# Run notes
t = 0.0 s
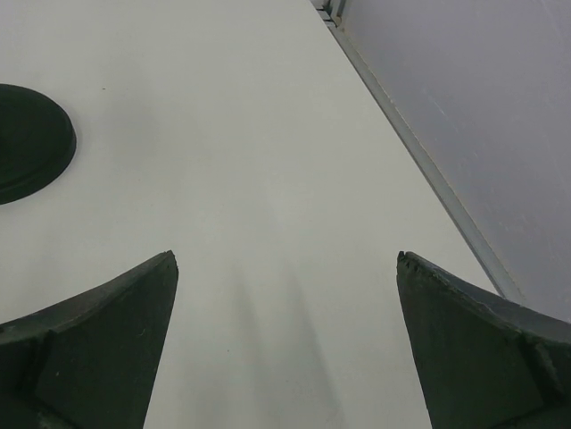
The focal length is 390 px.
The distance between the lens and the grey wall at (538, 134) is 30.3 centimeters.
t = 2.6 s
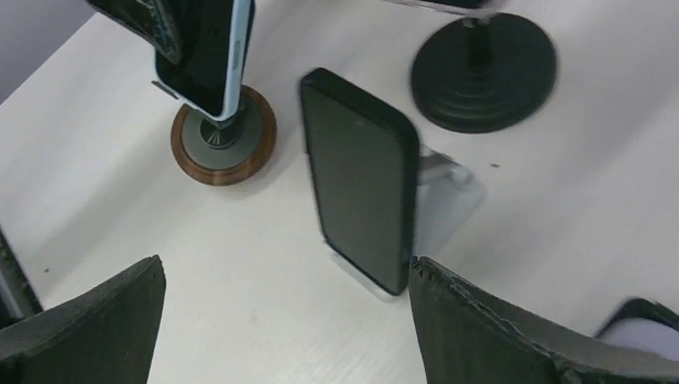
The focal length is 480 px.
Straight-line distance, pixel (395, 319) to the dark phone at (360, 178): 12.4 centimeters.
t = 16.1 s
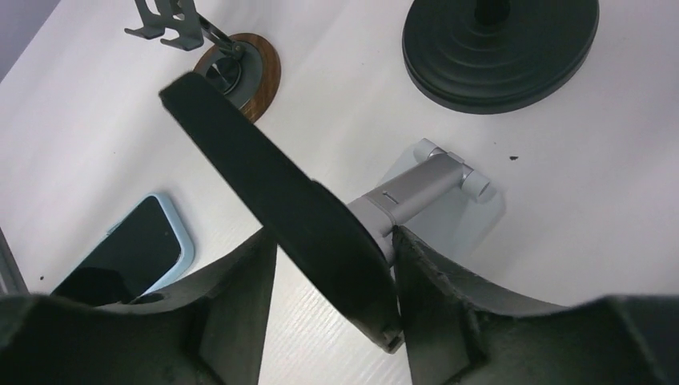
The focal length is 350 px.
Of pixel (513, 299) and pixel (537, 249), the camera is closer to pixel (513, 299).
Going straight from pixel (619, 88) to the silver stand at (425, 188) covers 12.8 centimeters.
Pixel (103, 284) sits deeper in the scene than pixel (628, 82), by 9.3 centimeters.
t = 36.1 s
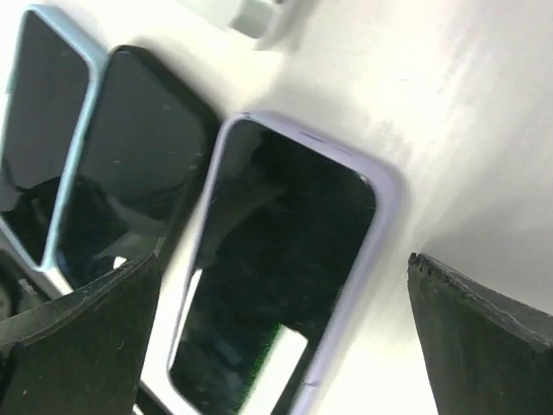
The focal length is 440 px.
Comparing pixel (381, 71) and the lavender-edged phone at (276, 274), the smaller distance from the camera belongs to pixel (381, 71).
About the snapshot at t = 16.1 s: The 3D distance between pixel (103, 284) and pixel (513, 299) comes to 31.4 centimeters.
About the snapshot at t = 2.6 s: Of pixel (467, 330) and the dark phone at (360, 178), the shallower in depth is pixel (467, 330).
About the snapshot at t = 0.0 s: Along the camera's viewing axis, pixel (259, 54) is 42.0 centimeters out.
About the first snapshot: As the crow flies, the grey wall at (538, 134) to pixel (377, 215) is 14.3 centimeters.
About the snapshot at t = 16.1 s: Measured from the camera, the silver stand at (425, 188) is 16.6 centimeters away.
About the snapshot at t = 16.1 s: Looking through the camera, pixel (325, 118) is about 25.4 centimeters away.
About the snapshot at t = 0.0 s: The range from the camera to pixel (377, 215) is 31.0 centimeters.
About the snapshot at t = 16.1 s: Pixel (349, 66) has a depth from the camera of 25.7 centimeters.
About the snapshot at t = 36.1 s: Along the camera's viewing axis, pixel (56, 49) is 23.1 centimeters out.
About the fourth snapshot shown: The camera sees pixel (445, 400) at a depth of 11.3 centimeters.
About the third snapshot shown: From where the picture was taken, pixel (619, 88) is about 18.9 centimeters away.
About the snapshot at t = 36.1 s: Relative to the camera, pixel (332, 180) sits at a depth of 15.5 centimeters.
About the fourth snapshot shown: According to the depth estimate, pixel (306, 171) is 16.0 centimeters from the camera.
